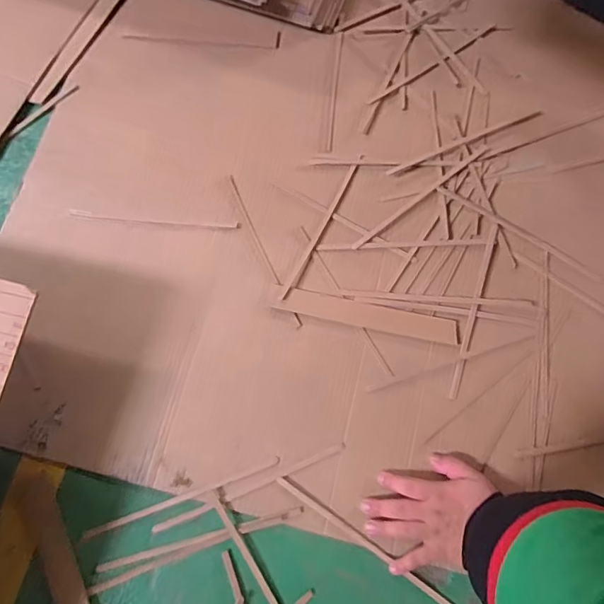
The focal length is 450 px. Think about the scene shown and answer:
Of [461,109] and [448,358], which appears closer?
[448,358]

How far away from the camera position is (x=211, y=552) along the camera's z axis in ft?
1.695

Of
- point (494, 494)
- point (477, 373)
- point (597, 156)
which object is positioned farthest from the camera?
point (597, 156)

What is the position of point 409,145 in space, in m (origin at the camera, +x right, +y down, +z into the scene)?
(0.153, -0.223, 0.644)

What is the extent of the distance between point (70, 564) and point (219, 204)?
472 millimetres

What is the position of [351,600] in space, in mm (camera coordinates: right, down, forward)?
(55, 334, 506)

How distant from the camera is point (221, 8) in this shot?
70.1 centimetres

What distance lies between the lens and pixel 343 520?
52.0cm

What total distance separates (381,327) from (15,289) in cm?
41.1

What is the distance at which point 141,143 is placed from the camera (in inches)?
25.78

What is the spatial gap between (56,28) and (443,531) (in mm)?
897

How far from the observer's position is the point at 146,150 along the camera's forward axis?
652mm

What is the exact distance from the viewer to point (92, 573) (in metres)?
0.515

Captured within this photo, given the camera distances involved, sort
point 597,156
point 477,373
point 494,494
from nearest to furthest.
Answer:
point 494,494 < point 477,373 < point 597,156

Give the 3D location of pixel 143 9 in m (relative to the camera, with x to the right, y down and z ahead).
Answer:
(-0.247, -0.457, 0.707)

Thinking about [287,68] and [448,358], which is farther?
[287,68]

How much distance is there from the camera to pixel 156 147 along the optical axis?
2.140 ft

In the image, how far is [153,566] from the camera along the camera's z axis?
514mm

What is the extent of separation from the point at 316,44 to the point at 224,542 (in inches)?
27.33

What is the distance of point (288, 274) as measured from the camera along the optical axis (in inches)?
23.52

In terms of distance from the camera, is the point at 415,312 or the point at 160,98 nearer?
the point at 415,312

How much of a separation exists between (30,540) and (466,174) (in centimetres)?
70.7

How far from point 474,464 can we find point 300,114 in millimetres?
523
